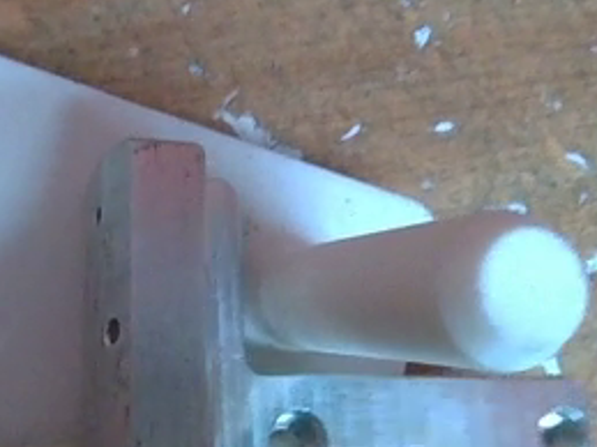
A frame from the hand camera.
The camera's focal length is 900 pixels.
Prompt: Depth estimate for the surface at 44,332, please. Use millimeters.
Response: 124 mm

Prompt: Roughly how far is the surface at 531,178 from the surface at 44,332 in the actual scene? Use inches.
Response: 3.5 in

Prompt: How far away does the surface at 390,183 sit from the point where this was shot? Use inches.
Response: 6.0 in

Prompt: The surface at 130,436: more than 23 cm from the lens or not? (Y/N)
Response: N

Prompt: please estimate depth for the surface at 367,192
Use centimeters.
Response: 14.0 cm

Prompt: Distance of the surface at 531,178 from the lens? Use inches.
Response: 6.4 in

